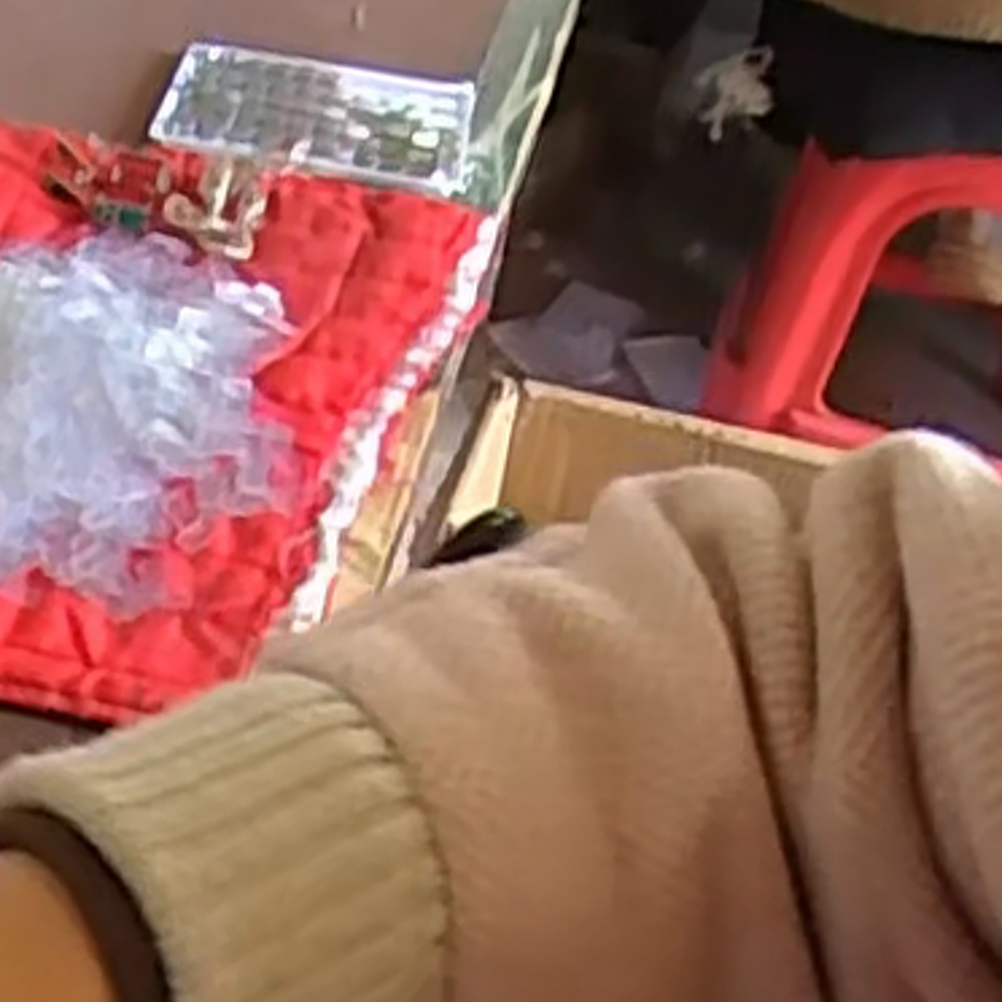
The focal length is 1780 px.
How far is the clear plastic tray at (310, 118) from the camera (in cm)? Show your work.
Edges: (162, 93), (468, 141)
True size: about 13.0 cm
Size in the image = sqrt((468 - 162)^2 + (141 - 93)^2) = 310 px
Distance = focal length * true size / size in the image = 1780 * 13.0 / 310 = 74.6 cm
